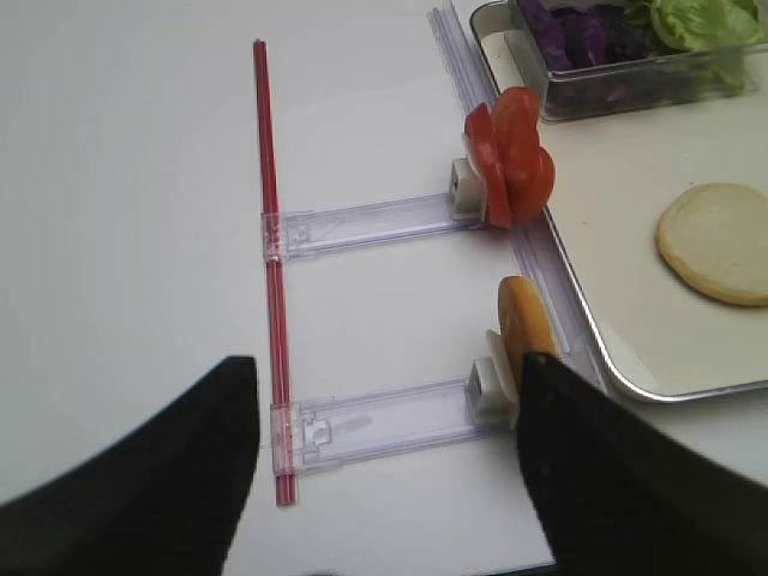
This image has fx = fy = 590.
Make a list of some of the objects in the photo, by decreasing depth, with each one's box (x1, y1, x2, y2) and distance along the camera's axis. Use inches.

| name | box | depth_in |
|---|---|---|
| clear plastic strip | [427, 0, 496, 114] | 19.9 |
| purple cabbage | [518, 0, 574, 71] | 18.2 |
| purple cabbage | [596, 5, 650, 64] | 18.2 |
| green lettuce | [650, 0, 768, 52] | 17.9 |
| purple cabbage | [560, 10, 607, 68] | 17.8 |
| clear plastic container | [505, 0, 768, 121] | 17.7 |
| clear plastic strip | [263, 193, 482, 262] | 16.3 |
| white plastic block | [449, 158, 487, 220] | 15.3 |
| beige round disc | [656, 184, 768, 306] | 14.9 |
| red toy tomato | [464, 103, 512, 229] | 14.9 |
| white tray | [470, 2, 768, 402] | 14.0 |
| clear plastic strip | [271, 378, 510, 475] | 13.2 |
| red rod | [253, 41, 296, 506] | 12.6 |
| white plastic block | [467, 330, 520, 428] | 11.9 |

